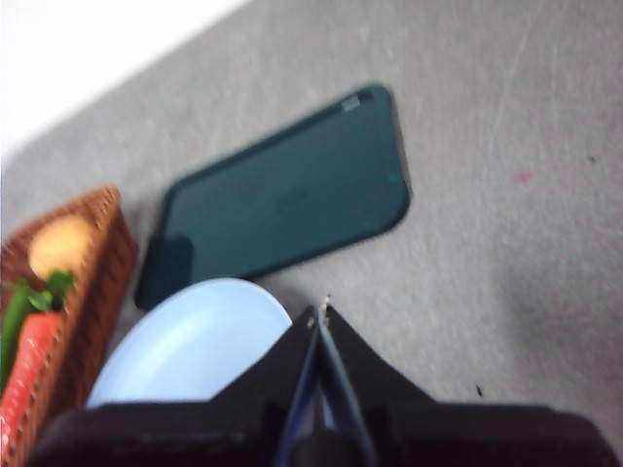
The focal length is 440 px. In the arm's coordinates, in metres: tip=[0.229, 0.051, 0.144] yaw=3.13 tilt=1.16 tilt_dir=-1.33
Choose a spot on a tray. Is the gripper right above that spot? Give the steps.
Tray: at (282, 209)
Where the gripper would land: (460, 459)
Offset right in the picture ≈ -0.103 m
Offset up in the picture ≈ 0.199 m
Picture right, in the arm's axes = (cos(yaw), sin(yaw)) = (cos(3.13), sin(3.13)) = (-1.000, 0.012)
Picture up, in the arm's axes = (-sin(yaw), cos(yaw)) = (-0.012, -1.000)
Move = offset right * picture right + offset up * picture up = -0.103 * (-1.000, 0.012) + 0.199 * (-0.012, -1.000) = (0.101, -0.200) m
New position = tip + move = (0.229, 0.051) + (0.101, -0.200) = (0.330, -0.149) m
Length of the move = sqrt(0.101^2 + (-0.200)^2) = 0.224 m
Lined up (within 0.02 m)? 0.224 >= 0.02, so no
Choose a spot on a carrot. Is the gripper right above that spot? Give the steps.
Carrot: at (30, 344)
Where the gripper would land: (460, 459)
Offset right in the picture ≈ -0.321 m
Offset up in the picture ≈ 0.111 m
Picture right, in the arm's axes = (cos(yaw), sin(yaw)) = (cos(3.13), sin(3.13)) = (-1.000, 0.012)
Picture up, in the arm's axes = (-sin(yaw), cos(yaw)) = (-0.012, -1.000)
Move = offset right * picture right + offset up * picture up = -0.321 * (-1.000, 0.012) + 0.111 * (-0.012, -1.000) = (0.320, -0.115) m
New position = tip + move = (0.229, 0.051) + (0.320, -0.115) = (0.549, -0.064) m
Length of the move = sqrt(0.320^2 + (-0.115)^2) = 0.340 m
Lined up (within 0.02 m)? 0.340 >= 0.02, so no
